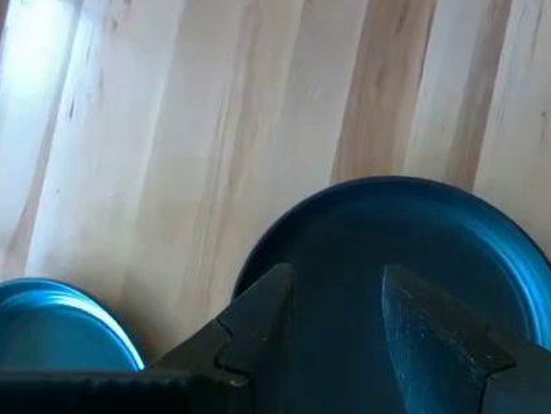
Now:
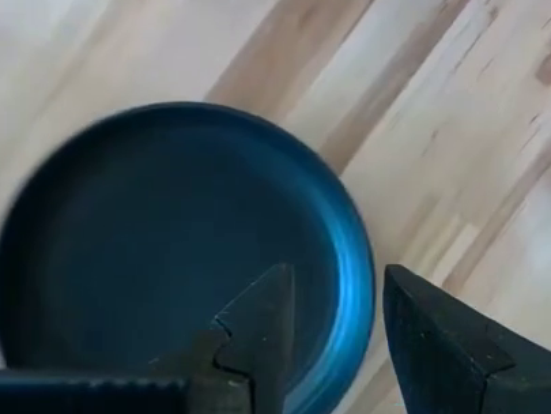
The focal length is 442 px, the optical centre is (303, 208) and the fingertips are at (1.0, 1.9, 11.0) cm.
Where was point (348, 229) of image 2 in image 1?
[503, 233]
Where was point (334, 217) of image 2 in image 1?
[484, 228]
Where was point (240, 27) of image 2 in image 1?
[332, 114]
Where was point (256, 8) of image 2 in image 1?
[338, 92]
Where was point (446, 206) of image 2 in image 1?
out of view
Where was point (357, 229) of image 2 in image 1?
[511, 230]
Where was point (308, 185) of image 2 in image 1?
[447, 212]
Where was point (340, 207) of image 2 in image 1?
[486, 218]
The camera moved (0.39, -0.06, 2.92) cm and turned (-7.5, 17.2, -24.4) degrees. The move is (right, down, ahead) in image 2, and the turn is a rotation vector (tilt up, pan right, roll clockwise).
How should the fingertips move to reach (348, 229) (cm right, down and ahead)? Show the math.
Same point in image 1: (503, 233)
Lens distortion: small
Corrected for the turn = (503, 233) rotated by (7.5, -17.2, 24.4) degrees = (347, 224)
Disparity in y = 224 - 229 = -5 px, too small to triangulate
Estimated depth ≈ 24.0 cm
Right of the camera = (x - centre x) × depth / focal length = (348 - 303) × 24.0 / 442 = 2.4 cm
Down from the camera = (y - centre y) × depth / focal length = (229 - 208) × 24.0 / 442 = 1.1 cm
Offset = (right, down, depth) - fingertips = (2.4, 1.1, 24.0) - (1.0, 1.9, 11.0) = (1.4, -0.8, 13.0) cm
Between the fingers? no
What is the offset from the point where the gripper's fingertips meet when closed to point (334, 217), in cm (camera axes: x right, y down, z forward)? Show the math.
Same point in image 1: (484, 228)
Lens distortion: small
Corrected for the turn = (484, 228) rotated by (7.5, -17.2, 24.4) degrees = (335, 213)
Disparity in y = 213 - 217 = -4 px, too small to triangulate
Estimated depth ≈ 24.3 cm
Right of the camera = (x - centre x) × depth / focal length = (334 - 303) × 24.3 / 442 = 1.7 cm
Down from the camera = (y - centre y) × depth / focal length = (217 - 208) × 24.3 / 442 = 0.5 cm
Offset = (right, down, depth) - fingertips = (1.7, 0.5, 24.3) - (1.0, 1.9, 11.0) = (0.7, -1.4, 13.3) cm
Between the fingers? no
